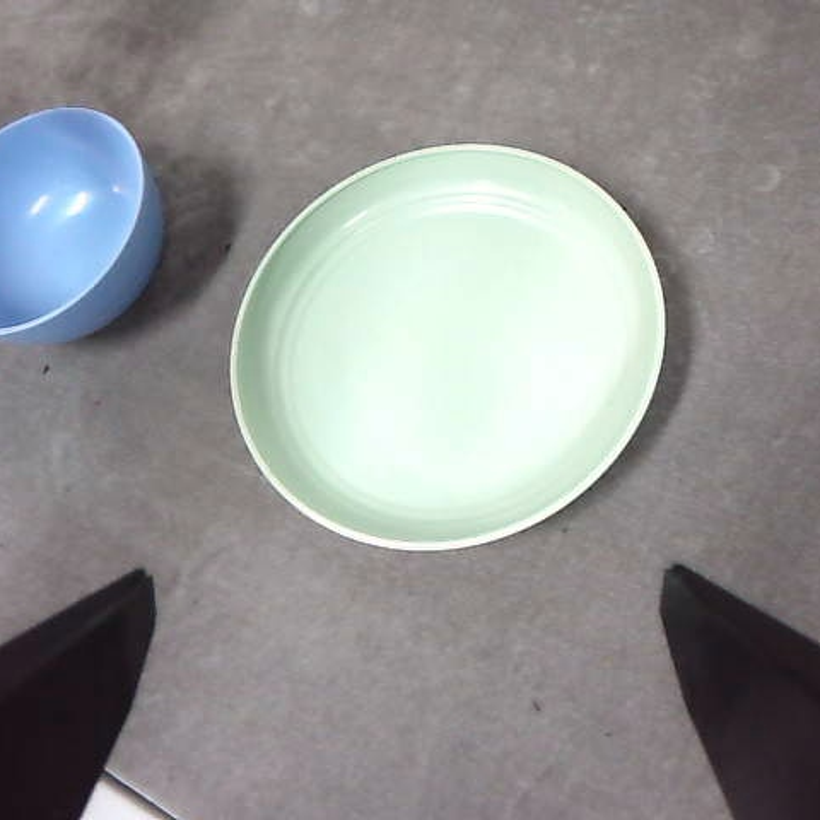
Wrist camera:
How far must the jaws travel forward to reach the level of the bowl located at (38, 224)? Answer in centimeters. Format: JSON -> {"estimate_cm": 35.7}
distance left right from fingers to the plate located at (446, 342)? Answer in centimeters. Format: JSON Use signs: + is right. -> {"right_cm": 1.8}
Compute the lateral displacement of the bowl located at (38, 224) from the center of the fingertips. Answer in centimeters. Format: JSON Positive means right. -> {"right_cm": -21.6}
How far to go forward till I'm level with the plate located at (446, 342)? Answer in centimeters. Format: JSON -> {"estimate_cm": 25.2}
